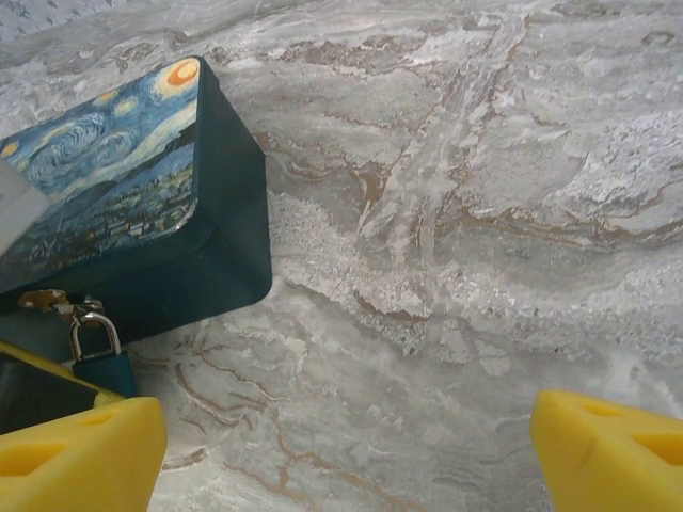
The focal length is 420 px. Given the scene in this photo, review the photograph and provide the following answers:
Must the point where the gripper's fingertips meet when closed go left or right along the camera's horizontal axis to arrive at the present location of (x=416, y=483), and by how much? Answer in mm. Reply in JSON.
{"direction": "right", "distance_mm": 27}

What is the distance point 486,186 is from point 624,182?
62 mm

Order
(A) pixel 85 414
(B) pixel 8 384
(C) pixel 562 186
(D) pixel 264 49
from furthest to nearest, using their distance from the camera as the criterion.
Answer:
(D) pixel 264 49
(C) pixel 562 186
(B) pixel 8 384
(A) pixel 85 414

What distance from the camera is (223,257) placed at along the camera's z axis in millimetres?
194

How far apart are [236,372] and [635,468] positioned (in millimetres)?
179

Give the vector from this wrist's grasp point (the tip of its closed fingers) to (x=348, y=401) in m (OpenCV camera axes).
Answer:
(0.001, 0.029, 0.091)

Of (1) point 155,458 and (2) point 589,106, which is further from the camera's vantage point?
(2) point 589,106

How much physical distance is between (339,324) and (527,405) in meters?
0.09

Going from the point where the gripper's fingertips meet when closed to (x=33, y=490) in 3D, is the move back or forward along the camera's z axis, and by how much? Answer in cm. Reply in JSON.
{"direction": "back", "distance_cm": 3.5}

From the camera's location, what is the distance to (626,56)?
0.761 feet

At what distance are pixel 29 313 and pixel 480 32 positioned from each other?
1.029 feet

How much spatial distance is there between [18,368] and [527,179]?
0.754 ft

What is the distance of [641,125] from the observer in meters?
0.21

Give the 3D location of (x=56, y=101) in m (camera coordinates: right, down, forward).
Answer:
(-0.312, -0.168, 0.449)

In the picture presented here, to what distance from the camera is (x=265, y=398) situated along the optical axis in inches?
7.79

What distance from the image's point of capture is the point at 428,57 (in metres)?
0.29

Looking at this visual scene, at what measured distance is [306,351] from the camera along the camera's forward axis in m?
0.20

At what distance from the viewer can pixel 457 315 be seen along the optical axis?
0.19 metres

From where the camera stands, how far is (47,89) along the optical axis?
18.72 inches

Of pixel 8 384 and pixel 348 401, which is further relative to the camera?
pixel 348 401

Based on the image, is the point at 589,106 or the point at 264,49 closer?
the point at 589,106

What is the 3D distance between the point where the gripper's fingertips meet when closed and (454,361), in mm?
98

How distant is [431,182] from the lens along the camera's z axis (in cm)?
23.1

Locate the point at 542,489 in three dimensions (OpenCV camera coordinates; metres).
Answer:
(0.071, 0.083, 0.147)

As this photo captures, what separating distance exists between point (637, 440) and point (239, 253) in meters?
0.17

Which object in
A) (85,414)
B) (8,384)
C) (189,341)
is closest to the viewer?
(85,414)

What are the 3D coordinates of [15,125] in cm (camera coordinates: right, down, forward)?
(-35.9, -14.4, 45.3)
